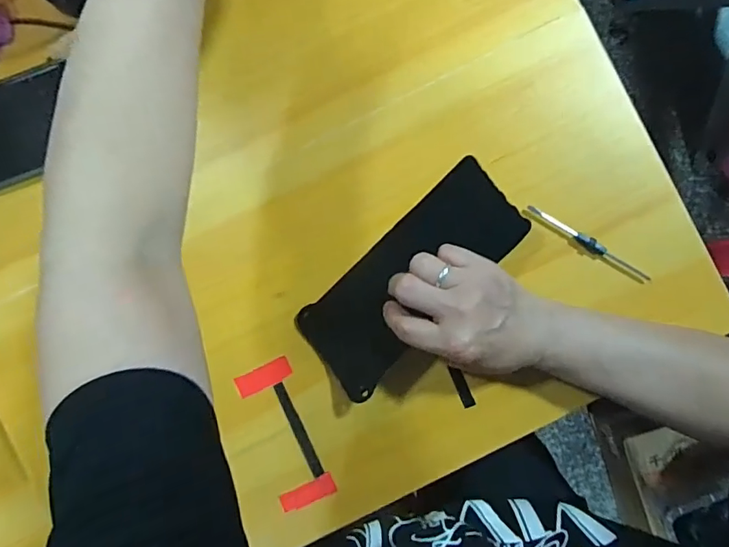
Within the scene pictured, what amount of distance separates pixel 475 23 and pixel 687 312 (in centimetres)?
30.2

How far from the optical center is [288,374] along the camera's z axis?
16.62 inches

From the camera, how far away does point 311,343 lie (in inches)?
16.39

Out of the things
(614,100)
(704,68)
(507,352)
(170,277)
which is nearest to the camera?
(170,277)

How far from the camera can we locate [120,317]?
0.848 ft

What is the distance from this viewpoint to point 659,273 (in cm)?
39.1

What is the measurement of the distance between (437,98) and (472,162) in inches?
2.59

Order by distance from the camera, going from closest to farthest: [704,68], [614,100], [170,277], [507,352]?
[170,277] → [507,352] → [614,100] → [704,68]

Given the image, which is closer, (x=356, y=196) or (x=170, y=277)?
(x=170, y=277)

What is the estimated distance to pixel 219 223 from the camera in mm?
411

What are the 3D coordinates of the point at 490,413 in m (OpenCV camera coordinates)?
(0.105, 0.117, 0.406)

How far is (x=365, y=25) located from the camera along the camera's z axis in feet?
1.39

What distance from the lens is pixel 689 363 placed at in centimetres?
34.4

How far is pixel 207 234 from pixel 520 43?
0.993 ft

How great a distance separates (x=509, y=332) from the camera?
0.35m

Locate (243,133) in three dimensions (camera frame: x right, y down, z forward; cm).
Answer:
(-9.7, -11.4, 41.3)

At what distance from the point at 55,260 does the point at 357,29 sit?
11.70 inches

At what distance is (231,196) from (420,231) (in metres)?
0.15

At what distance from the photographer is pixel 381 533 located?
34.3 cm

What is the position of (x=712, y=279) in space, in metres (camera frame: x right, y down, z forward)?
(0.288, 0.005, 0.387)

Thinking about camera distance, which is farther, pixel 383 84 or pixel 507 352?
pixel 383 84

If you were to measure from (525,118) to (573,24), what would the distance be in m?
0.08

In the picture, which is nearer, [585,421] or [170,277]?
[170,277]
